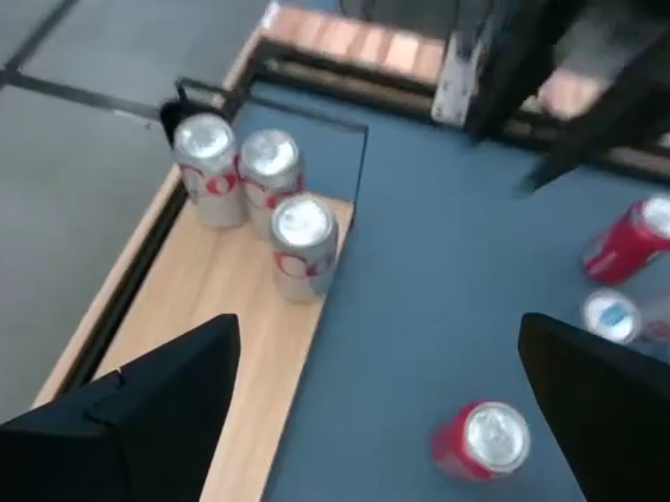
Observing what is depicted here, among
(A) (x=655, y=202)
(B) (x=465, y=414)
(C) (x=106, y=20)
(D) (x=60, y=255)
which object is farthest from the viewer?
(C) (x=106, y=20)

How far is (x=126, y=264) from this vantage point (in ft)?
1.806

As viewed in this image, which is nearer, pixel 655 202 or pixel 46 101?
pixel 655 202

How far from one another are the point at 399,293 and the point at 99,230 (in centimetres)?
135.9

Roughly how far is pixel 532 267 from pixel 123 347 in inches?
20.09

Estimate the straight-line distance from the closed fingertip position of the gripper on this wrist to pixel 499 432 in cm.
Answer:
32.6

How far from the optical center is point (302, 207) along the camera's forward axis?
420 millimetres

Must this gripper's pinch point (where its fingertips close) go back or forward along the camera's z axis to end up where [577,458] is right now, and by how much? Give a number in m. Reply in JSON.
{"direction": "back", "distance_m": 0.024}

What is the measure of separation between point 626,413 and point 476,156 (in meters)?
0.662

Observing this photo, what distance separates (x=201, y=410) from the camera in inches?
3.31

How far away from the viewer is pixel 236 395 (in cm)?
45.9

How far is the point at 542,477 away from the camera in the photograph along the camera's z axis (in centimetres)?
47.5

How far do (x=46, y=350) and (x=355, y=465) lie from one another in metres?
1.265

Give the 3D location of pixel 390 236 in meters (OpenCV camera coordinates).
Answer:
(0.074, -0.020, 0.613)

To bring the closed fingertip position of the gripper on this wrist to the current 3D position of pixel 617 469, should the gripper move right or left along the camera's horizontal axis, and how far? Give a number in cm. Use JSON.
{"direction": "right", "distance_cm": 3.6}

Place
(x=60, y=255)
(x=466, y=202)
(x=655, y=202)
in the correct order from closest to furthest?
1. (x=655, y=202)
2. (x=466, y=202)
3. (x=60, y=255)

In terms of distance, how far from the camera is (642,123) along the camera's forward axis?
21.1cm

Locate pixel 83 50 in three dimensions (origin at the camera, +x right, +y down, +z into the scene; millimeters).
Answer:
(-1130, -897, 2026)

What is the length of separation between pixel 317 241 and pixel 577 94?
24.36 inches

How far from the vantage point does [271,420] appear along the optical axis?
45.0 centimetres

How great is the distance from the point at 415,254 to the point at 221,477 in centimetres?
34.8

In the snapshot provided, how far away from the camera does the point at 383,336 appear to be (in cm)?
54.2

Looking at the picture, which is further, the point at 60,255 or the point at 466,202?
the point at 60,255

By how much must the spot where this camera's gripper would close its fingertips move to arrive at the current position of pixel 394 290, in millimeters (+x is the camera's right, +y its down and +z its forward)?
(64, 30, 463)

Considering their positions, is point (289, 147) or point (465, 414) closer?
point (465, 414)

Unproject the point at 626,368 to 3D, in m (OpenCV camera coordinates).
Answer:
(0.048, 0.019, 0.073)

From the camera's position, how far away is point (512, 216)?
2.101ft
